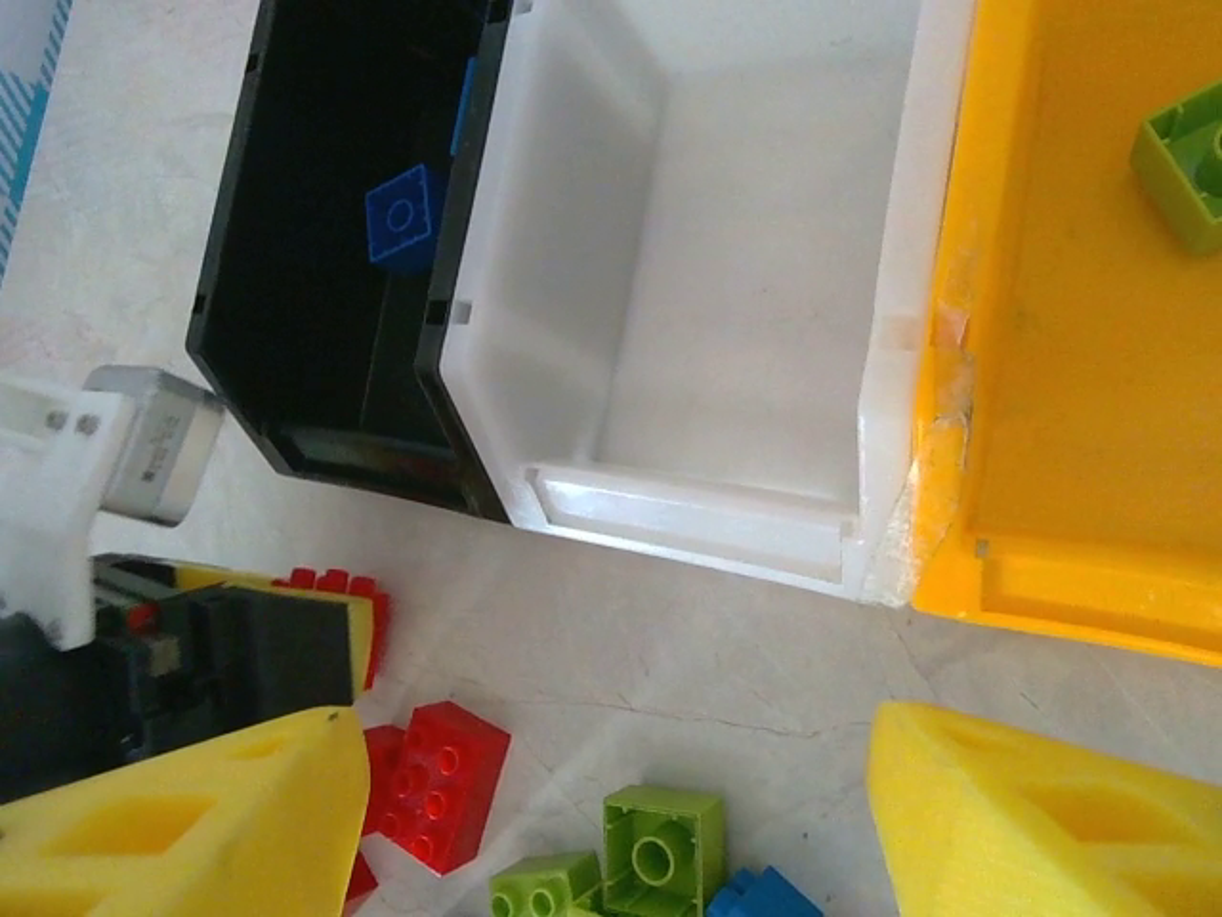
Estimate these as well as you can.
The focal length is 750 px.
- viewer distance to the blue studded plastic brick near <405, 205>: 30 cm
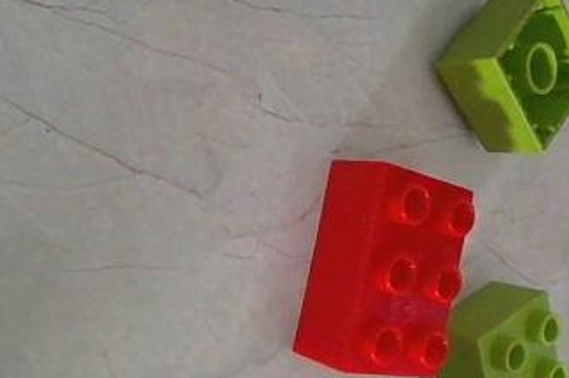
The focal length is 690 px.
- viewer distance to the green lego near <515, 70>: 18 cm
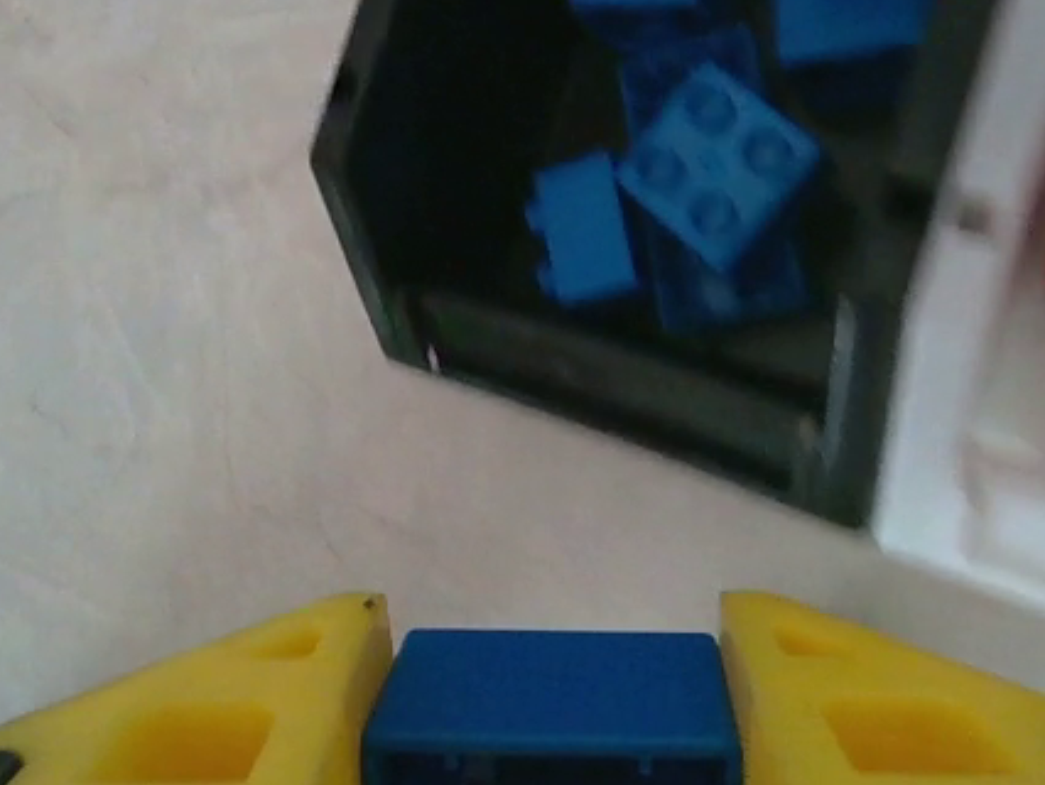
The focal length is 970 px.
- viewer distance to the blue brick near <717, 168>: 19 cm
